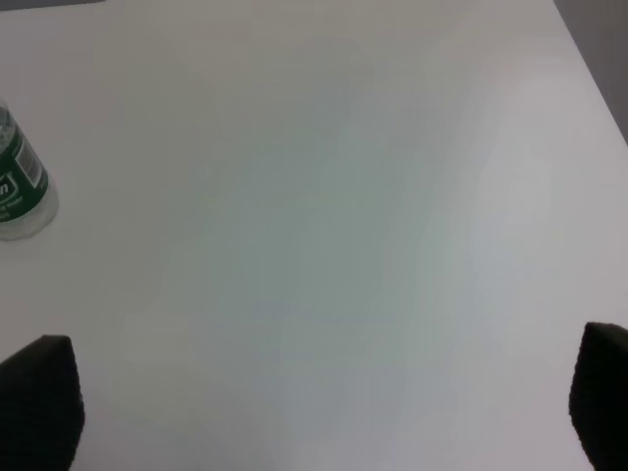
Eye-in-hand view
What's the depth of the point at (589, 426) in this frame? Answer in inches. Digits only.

4.6

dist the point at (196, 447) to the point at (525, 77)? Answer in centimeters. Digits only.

41.4

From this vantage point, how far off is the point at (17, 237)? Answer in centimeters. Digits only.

42.5

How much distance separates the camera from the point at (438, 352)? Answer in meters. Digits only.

0.375

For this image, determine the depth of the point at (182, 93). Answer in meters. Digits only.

0.520

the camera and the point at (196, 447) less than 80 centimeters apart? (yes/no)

yes

